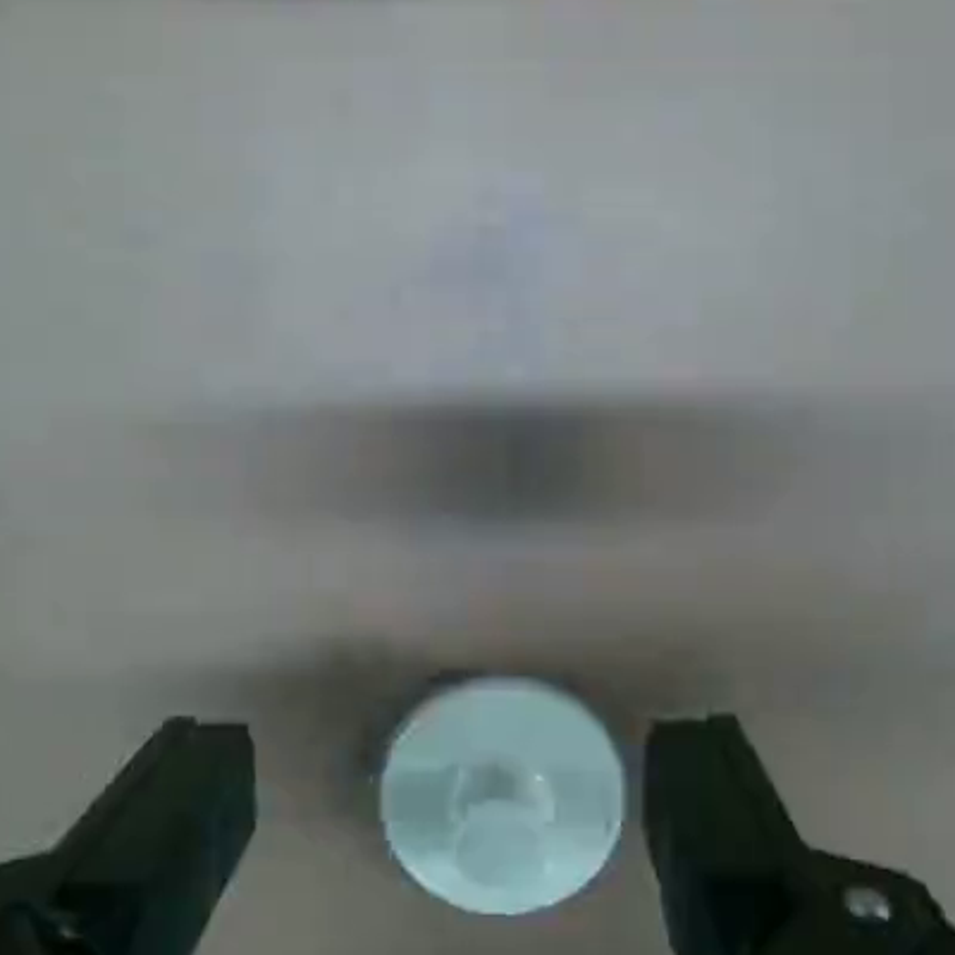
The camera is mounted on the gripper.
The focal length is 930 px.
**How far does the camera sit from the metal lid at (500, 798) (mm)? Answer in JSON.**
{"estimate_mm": 233}

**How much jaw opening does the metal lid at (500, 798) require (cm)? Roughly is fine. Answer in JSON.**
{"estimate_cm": 6}

